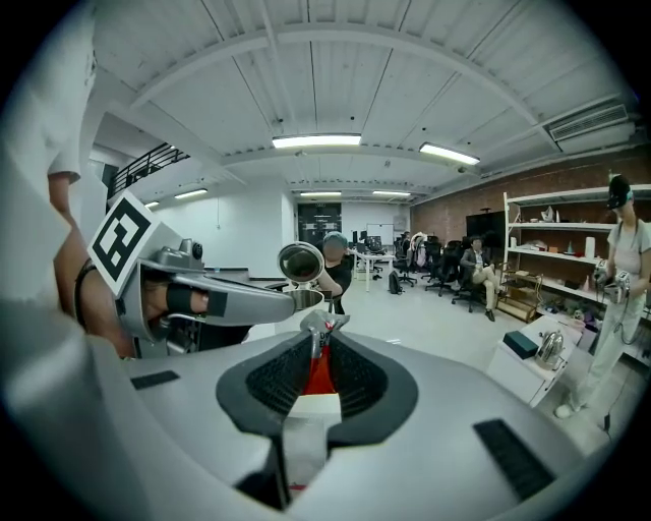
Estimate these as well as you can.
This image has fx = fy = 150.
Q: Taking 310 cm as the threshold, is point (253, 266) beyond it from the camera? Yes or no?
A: Yes
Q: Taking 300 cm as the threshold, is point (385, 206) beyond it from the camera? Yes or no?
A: Yes
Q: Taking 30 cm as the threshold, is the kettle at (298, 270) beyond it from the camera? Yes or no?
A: Yes
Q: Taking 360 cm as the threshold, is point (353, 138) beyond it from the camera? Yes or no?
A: No
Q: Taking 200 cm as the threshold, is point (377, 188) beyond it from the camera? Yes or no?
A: Yes
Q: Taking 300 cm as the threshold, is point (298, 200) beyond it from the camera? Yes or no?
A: Yes
